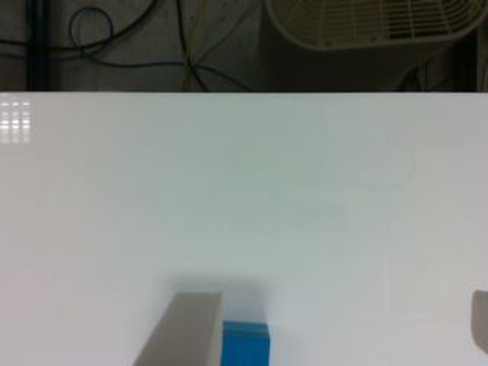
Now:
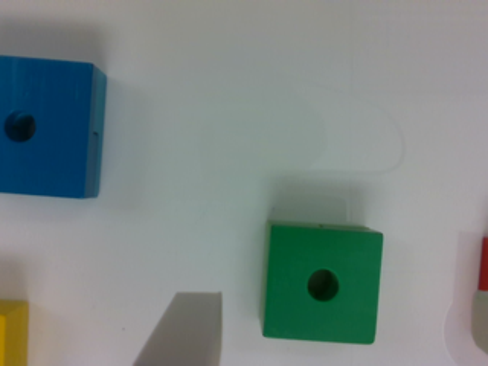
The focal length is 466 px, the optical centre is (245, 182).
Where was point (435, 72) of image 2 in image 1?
out of view
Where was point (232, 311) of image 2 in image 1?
out of view
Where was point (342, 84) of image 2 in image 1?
[468, 329]
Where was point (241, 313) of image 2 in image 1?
out of view
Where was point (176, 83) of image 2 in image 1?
[325, 330]
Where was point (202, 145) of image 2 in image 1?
out of view
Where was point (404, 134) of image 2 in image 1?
out of view
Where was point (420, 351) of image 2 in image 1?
out of view
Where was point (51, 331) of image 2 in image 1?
out of view
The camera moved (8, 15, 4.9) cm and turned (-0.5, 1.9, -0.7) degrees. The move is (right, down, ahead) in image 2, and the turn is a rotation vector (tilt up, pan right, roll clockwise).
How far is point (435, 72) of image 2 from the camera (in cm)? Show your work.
In image 1: out of view, so can't triangulate
Depth ≈ 26.5 cm
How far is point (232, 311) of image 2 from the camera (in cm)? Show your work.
In image 1: out of view, so can't triangulate
Depth ≈ 26.5 cm
